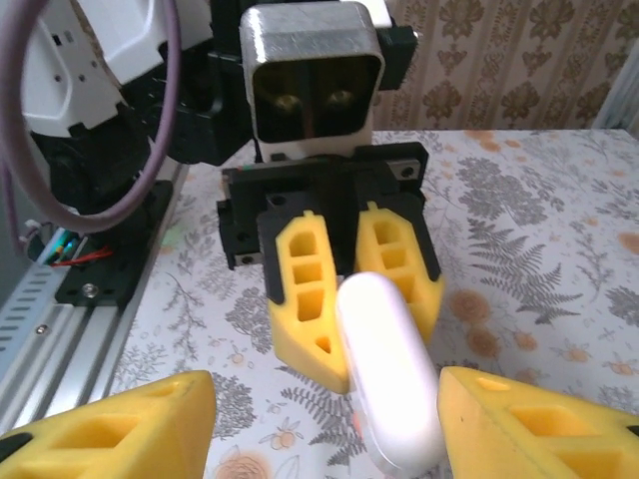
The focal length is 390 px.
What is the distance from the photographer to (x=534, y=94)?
0.68 metres

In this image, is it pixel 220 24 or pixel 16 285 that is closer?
pixel 220 24

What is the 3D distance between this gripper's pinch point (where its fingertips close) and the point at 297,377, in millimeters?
245

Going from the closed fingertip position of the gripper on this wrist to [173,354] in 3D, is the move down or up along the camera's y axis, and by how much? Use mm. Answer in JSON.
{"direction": "down", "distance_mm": 65}

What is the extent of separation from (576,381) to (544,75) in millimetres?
550

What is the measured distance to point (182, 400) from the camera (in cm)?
7.6

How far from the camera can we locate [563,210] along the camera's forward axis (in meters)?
0.49

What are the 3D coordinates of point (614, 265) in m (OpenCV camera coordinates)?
(0.319, 0.029, 0.421)

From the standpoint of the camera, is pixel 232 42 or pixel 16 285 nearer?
pixel 232 42

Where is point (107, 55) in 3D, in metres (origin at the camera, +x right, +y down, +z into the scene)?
(-0.134, -0.114, 0.240)

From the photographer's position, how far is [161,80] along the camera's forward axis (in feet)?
0.77

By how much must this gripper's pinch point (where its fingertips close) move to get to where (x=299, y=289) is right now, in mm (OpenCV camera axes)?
(-10, -18, 46)

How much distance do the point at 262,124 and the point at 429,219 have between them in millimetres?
369

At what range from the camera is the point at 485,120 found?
2.342 ft

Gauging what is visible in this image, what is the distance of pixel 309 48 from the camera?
11.4 centimetres

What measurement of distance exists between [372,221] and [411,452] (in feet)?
0.27

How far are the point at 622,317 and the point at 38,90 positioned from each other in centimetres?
54.7

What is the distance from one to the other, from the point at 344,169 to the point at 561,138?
1.995 ft

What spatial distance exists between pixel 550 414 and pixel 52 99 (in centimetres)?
36.8

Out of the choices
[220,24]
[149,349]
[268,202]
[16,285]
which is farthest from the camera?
[16,285]

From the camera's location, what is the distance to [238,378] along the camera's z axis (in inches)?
12.72

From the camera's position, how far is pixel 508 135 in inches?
24.90

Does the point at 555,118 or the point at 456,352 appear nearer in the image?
the point at 456,352

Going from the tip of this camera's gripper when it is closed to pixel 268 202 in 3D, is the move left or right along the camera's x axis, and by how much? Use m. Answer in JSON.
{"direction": "left", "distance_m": 0.024}

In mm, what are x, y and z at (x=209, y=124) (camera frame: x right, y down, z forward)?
(-69, -70, 237)

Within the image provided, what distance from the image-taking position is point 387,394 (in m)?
0.11

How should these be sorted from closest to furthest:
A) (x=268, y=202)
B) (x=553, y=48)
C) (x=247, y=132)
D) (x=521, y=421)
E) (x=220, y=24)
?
1. (x=521, y=421)
2. (x=268, y=202)
3. (x=220, y=24)
4. (x=247, y=132)
5. (x=553, y=48)
